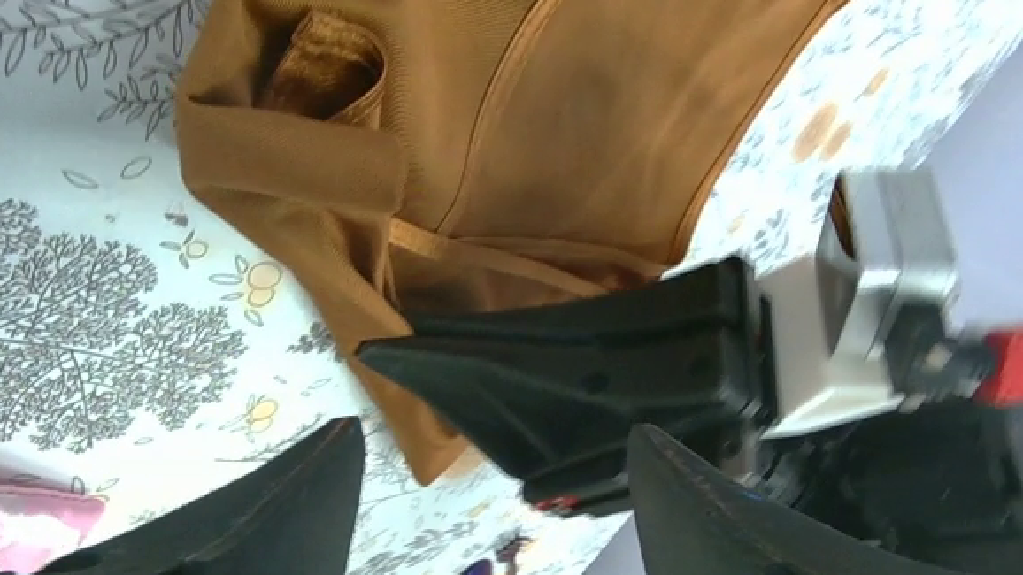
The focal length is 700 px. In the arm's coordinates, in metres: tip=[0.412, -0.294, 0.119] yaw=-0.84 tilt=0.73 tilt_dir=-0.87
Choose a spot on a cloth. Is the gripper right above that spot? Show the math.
Cloth: at (452, 117)
Spot straight below the gripper: (309, 256)
Offset right in the picture ≈ 0.063 m
Offset up in the picture ≈ 0.007 m
Picture right, in the arm's axes = (cos(yaw), sin(yaw)) = (cos(-0.84), sin(-0.84)) = (0.667, -0.745)
Picture up, in the arm's axes = (-sin(yaw), cos(yaw)) = (0.745, 0.667)
Move = offset right · picture right + offset up · picture up = 0.063 · (0.667, -0.745) + 0.007 · (0.745, 0.667) = (0.047, -0.042) m
New position = tip + move = (0.412, -0.294) + (0.047, -0.042) = (0.459, -0.336) m
Distance to move = √(0.047² + (-0.042)²) = 0.063 m
Lined up (within 0.02 m)? 0.063 ≥ 0.02, so no
